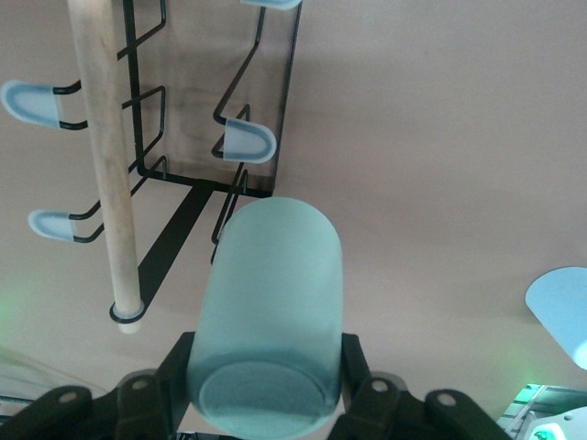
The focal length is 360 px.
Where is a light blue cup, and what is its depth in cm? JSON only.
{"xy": [263, 367], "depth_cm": 11.5}
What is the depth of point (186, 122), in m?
0.32
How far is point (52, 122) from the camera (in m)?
0.17
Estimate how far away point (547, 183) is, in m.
0.33
